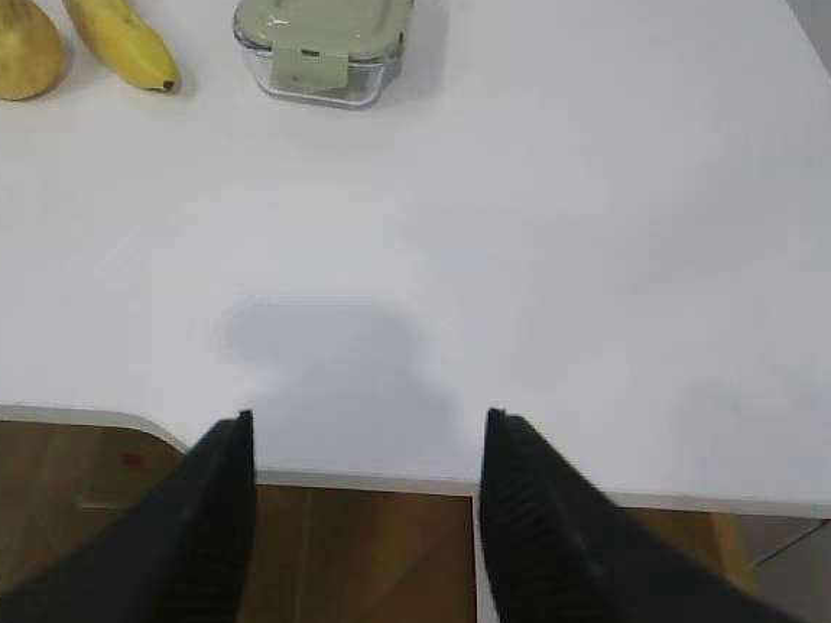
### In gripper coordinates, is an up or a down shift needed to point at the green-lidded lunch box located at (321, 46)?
For pointing at the green-lidded lunch box located at (321, 46), the required vertical shift in the end effector's frame is up.

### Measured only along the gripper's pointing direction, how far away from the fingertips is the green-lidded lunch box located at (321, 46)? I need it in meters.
The green-lidded lunch box located at (321, 46) lies ahead of the gripper tips, along the gripper axis, by 0.343 meters.

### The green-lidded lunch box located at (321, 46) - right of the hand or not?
no

